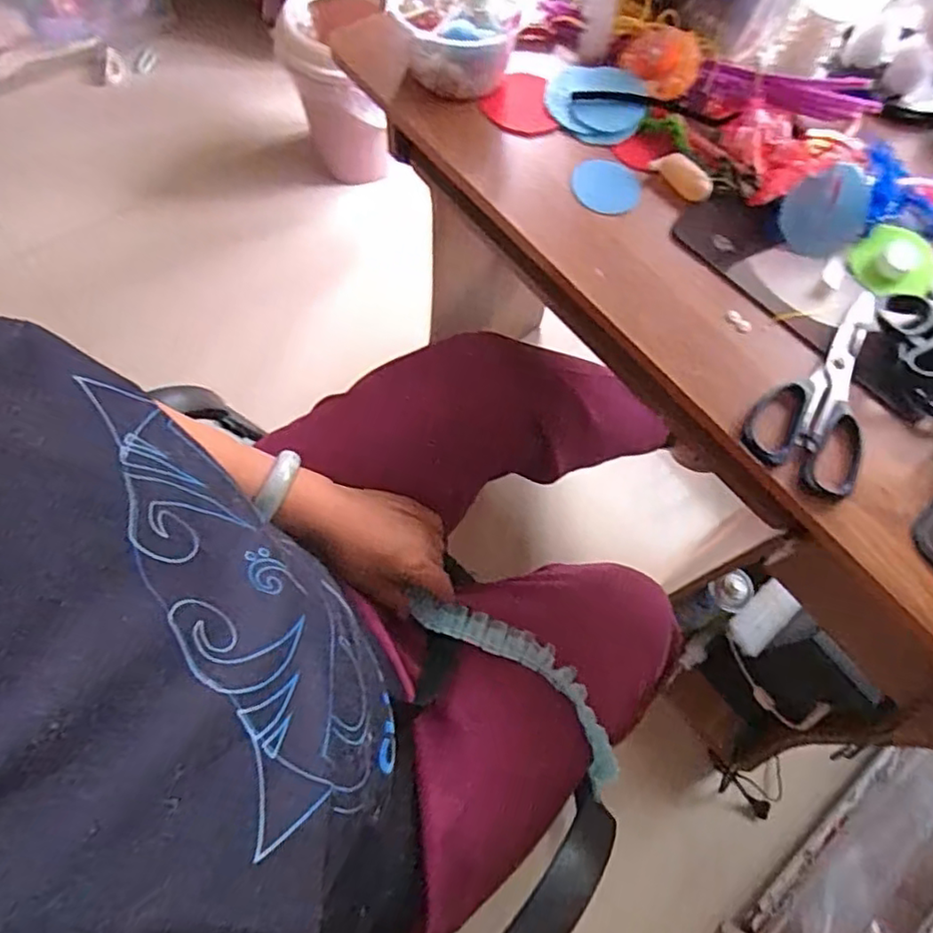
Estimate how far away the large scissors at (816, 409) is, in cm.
47.5
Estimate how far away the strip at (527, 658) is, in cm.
53.7
